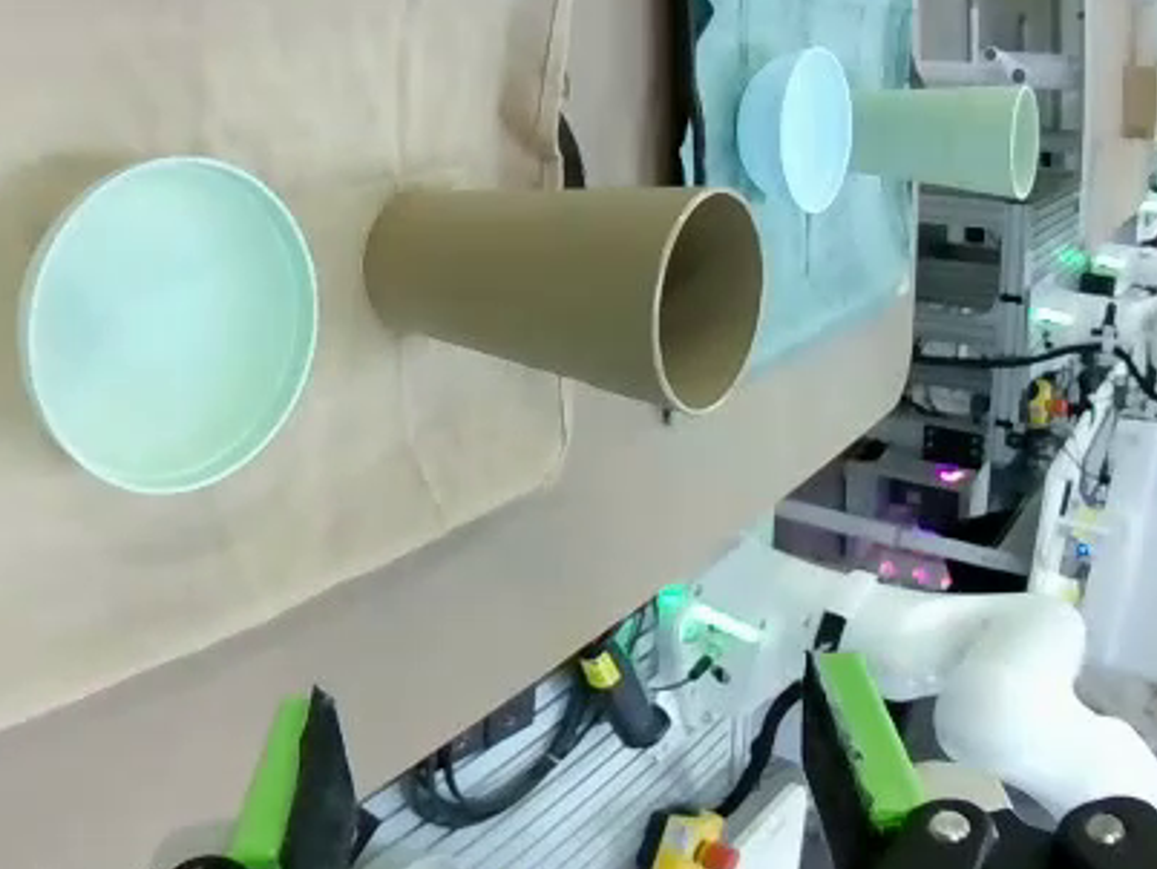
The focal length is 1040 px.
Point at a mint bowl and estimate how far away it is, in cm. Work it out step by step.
Pixel: (171, 323)
Edges: (168, 159), (168, 493)
Apparent span = 493 - 159 = 334 px
True span ≈ 11.9 cm
Distance = focal length · true span / apparent span = 1040 · 11.9 / 334 = 37.1 cm
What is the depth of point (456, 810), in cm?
80.5
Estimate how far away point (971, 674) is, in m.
0.829
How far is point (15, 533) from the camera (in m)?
0.348
